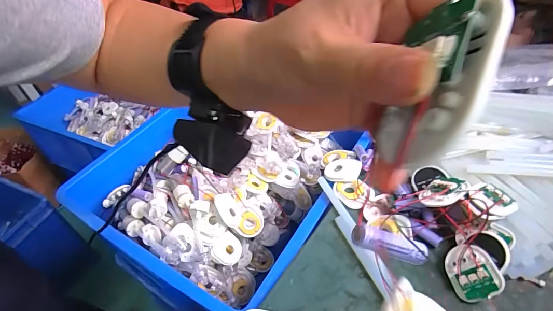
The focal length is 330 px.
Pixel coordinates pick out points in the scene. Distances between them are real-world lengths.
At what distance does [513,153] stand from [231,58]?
465 mm

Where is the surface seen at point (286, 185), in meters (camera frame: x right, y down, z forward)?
(0.019, 0.059, 0.632)

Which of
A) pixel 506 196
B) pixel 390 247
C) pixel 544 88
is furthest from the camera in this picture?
pixel 544 88

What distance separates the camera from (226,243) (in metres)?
0.53

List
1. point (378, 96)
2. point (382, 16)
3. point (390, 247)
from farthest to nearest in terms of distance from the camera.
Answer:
point (390, 247) > point (382, 16) > point (378, 96)

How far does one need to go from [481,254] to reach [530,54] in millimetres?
514

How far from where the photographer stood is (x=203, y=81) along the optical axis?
0.674 ft

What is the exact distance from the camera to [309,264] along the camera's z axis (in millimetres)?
418

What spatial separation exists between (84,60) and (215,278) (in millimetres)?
389

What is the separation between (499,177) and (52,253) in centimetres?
121.7

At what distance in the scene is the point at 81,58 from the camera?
248 millimetres

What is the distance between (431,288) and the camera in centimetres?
38.0

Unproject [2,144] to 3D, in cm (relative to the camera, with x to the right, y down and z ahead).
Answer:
(-127.8, -5.2, 152.2)

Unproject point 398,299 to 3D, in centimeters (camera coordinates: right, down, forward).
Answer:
(9.0, 10.7, 24.1)

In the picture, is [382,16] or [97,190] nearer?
[382,16]

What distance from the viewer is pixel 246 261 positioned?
2.105 ft

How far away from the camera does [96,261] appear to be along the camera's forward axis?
3.777 ft

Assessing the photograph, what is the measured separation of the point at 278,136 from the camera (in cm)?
67.4

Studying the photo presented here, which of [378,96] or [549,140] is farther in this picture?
[549,140]

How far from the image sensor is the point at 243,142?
219mm

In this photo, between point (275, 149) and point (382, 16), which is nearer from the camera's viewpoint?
point (382, 16)

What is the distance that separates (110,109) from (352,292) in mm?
1218

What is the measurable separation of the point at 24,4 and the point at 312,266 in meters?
0.38
